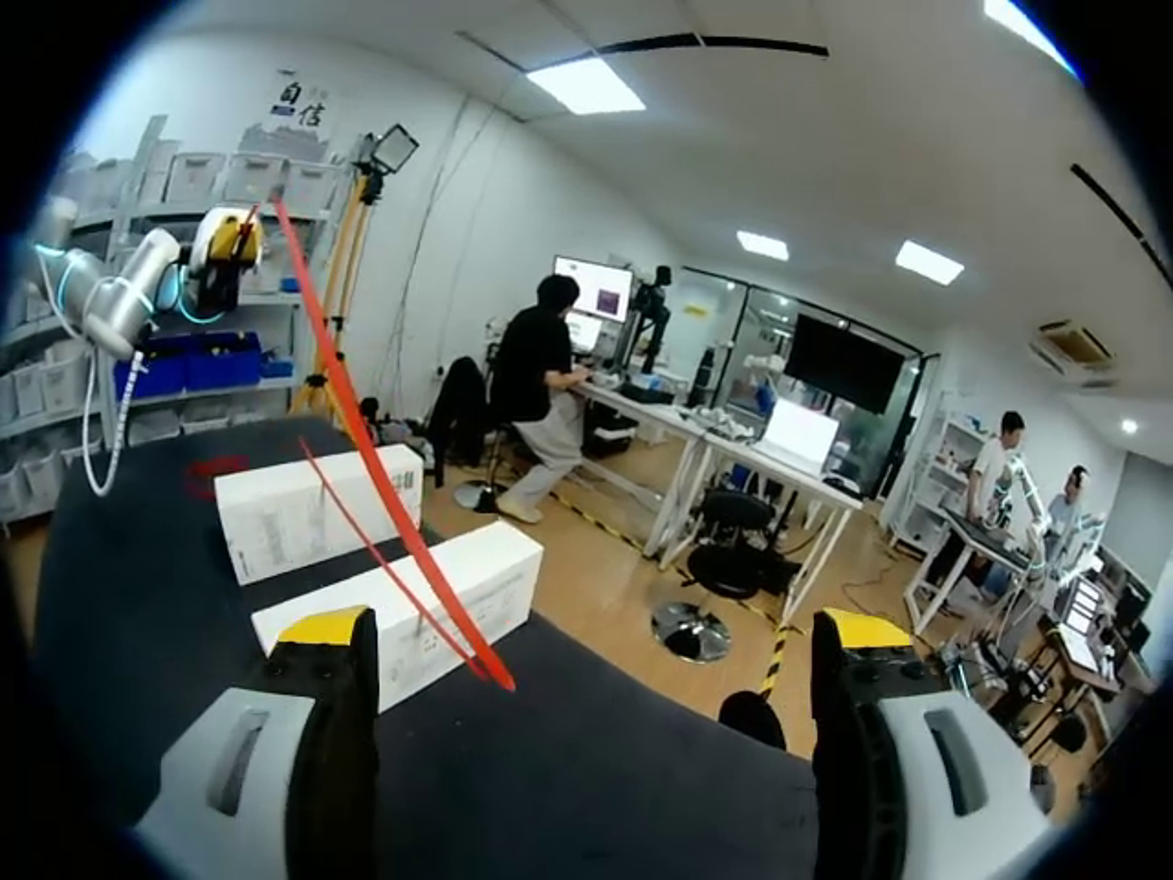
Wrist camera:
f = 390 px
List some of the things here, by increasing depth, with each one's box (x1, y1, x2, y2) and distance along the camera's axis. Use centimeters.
1. white cardboard box: [251, 521, 543, 711]; 32.7 cm
2. black stool: [651, 490, 773, 664]; 144.3 cm
3. yellow tripod: [290, 172, 372, 427]; 157.5 cm
4. black television screen: [784, 315, 905, 414]; 169.4 cm
5. white laptop: [755, 400, 839, 477]; 178.2 cm
6. white desk: [572, 383, 704, 557]; 187.1 cm
7. black stool: [453, 424, 510, 513]; 209.9 cm
8. computer monitor: [554, 257, 634, 323]; 236.0 cm
9. computer monitor: [566, 312, 603, 354]; 253.0 cm

